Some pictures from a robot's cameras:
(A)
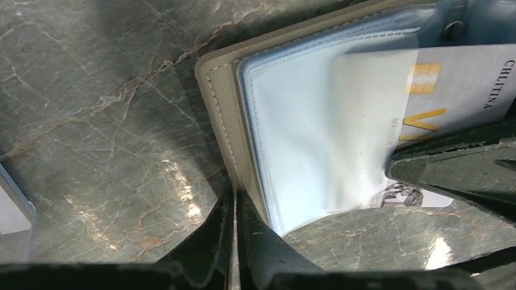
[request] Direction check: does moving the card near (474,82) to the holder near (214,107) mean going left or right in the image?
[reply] left
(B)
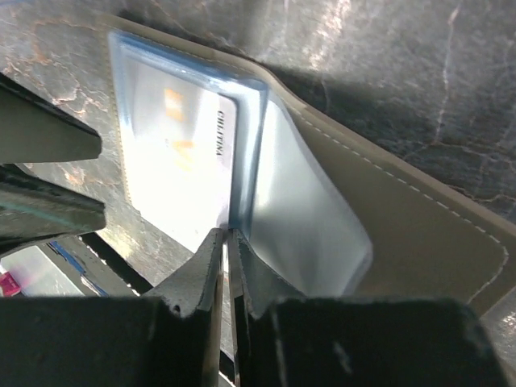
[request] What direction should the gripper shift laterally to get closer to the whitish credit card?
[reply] left
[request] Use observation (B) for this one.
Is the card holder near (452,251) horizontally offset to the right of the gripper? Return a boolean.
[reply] true
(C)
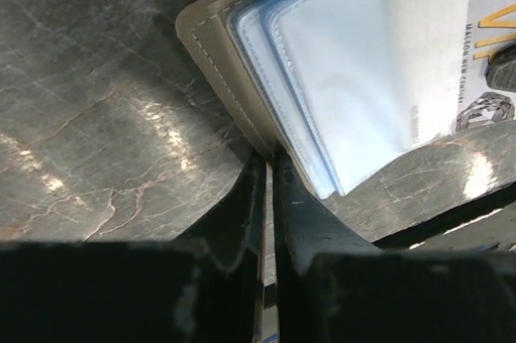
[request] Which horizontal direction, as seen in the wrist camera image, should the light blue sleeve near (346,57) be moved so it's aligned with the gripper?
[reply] left
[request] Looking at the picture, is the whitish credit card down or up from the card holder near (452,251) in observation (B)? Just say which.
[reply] up
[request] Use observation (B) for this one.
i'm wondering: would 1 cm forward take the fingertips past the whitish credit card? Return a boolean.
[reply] false
